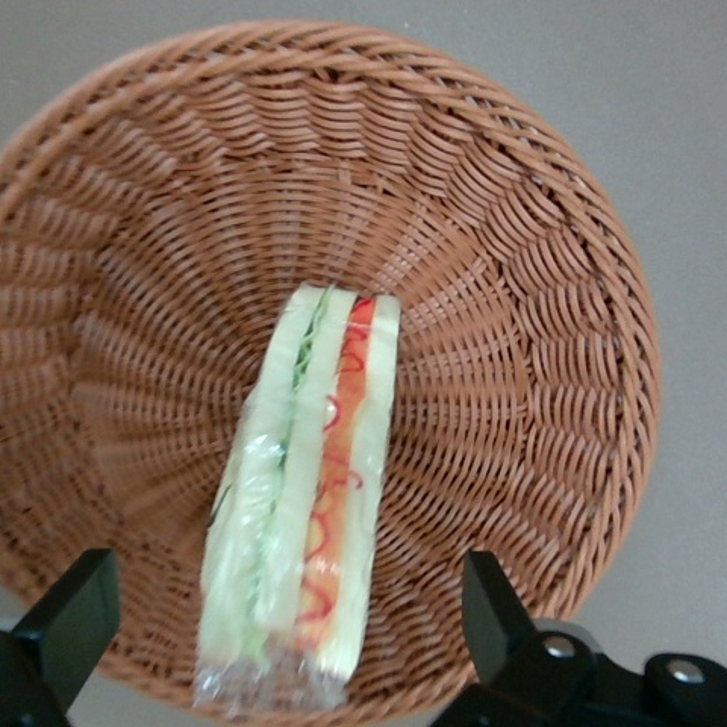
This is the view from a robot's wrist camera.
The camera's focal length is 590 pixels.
Along its own axes, the gripper should go toward the sandwich at <306, 502> by 0.2 cm to the right and 0.4 cm up.
With respect to the gripper tips, the lateral displacement of the basket at <79, 303> is 10.9 cm to the left.
Judging by eye, the sandwich at <306, 502> is 19.4 cm from the camera.
Along the tool axis, the basket at <79, 303> sits beyond the tool tip by 12.5 cm.
